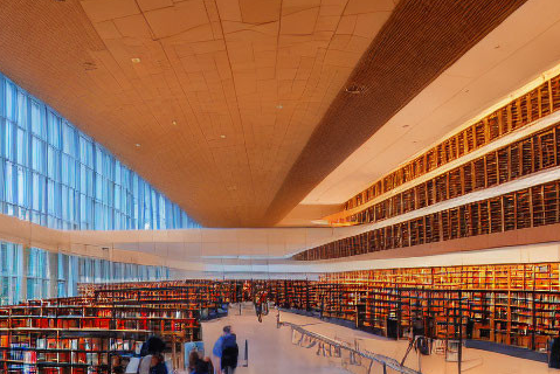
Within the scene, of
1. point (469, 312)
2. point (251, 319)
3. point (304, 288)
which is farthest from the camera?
point (304, 288)

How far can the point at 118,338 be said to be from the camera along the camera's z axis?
10123 millimetres

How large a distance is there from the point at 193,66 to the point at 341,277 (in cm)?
2472

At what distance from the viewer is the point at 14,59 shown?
46.2 feet

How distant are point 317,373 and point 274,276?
29751 mm

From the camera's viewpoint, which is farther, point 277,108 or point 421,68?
point 277,108

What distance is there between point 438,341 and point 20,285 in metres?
13.9

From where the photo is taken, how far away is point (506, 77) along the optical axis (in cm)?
1322

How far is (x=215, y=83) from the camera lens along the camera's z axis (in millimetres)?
13855

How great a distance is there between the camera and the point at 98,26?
10769 millimetres

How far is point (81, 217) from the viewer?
1112 inches

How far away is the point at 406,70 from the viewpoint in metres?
12.2

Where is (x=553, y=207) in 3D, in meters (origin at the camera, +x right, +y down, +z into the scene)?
(5.39, 0.40, 14.64)

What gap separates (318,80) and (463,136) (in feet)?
23.5

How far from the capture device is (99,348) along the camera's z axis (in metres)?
10.1

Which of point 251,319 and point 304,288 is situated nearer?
point 251,319

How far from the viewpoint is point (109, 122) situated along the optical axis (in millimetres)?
18668

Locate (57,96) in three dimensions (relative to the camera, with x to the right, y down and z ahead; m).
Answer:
(-5.20, -2.12, 16.57)

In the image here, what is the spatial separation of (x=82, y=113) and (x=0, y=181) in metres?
4.45

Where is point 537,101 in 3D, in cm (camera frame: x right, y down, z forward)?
(525, -176, 1511)

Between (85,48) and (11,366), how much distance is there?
5438mm

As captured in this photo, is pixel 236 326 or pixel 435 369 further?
pixel 236 326

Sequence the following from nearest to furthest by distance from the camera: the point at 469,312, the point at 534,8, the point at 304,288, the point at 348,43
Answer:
the point at 534,8, the point at 348,43, the point at 469,312, the point at 304,288
